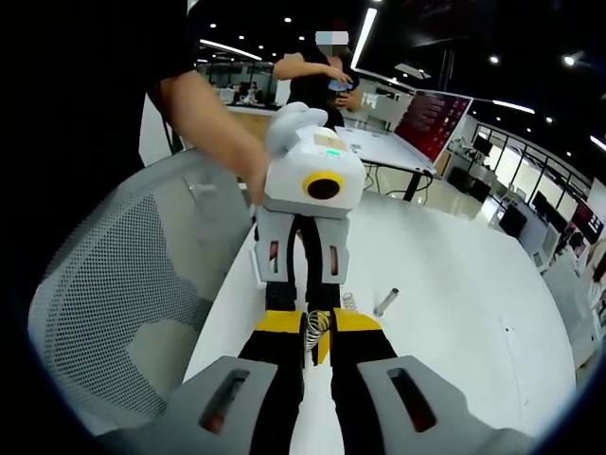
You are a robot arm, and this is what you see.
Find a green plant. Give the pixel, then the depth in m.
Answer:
Green plant not found
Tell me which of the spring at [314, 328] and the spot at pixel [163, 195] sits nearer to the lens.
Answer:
The spring at [314, 328]
